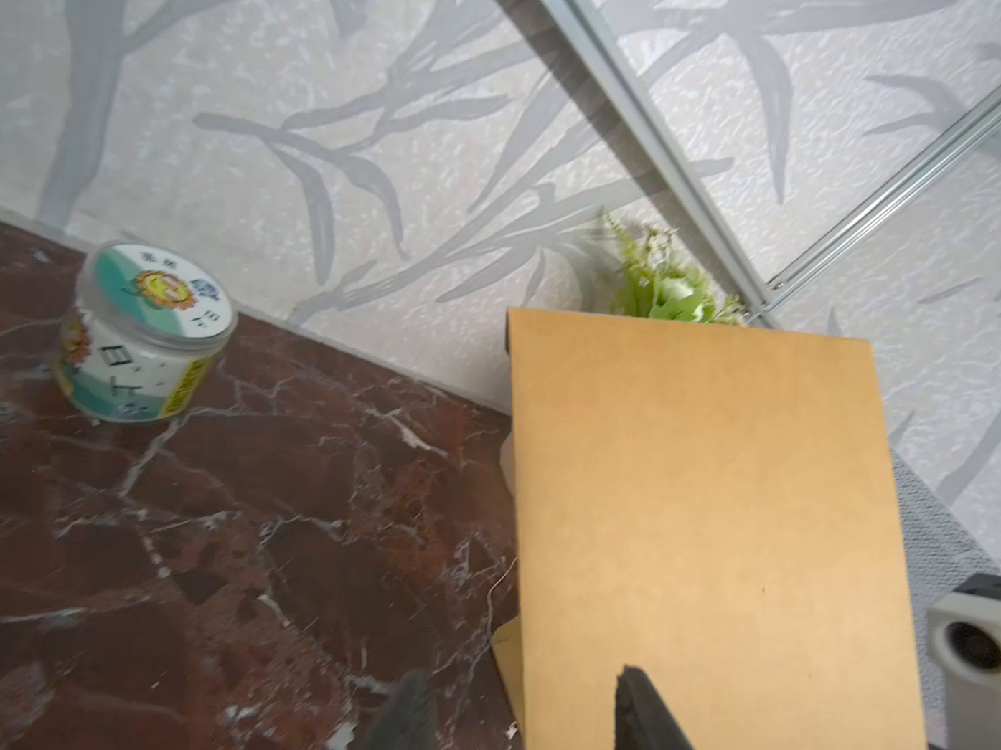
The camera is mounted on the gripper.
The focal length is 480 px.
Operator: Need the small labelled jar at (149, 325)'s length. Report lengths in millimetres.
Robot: 114
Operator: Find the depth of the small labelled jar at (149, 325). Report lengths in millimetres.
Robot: 291
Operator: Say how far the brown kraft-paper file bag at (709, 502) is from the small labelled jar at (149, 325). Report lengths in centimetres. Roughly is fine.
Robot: 32
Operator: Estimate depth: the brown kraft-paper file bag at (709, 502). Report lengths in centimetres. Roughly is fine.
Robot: 16
